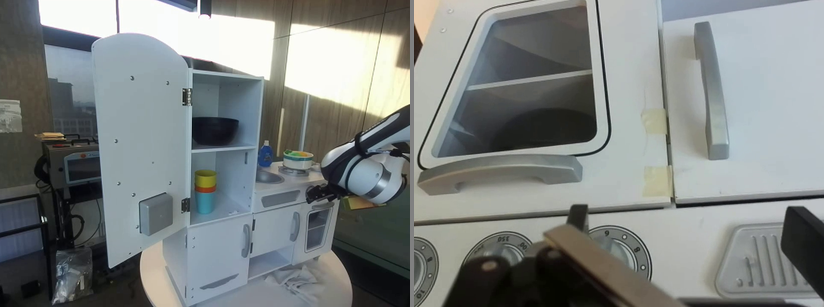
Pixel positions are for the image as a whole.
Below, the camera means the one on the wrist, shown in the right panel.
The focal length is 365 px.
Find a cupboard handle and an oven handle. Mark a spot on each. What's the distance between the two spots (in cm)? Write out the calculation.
Cupboard handle: at (713, 90), depth ≈ 24.5 cm
Oven handle: at (500, 172), depth ≈ 25.1 cm
Offset in the image plane ≈ 15.5 cm
Depth offset = 25.1 − 24.5 = 0.6 cm
Total distance = √(offset in the image plane² + depth offset²) = √(15.5² + 0.6²) = 15.5 cm
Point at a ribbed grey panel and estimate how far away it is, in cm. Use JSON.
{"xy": [760, 264], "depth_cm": 20.8}
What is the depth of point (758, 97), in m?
0.26
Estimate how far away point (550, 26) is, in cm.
39.6
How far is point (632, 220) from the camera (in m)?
0.24
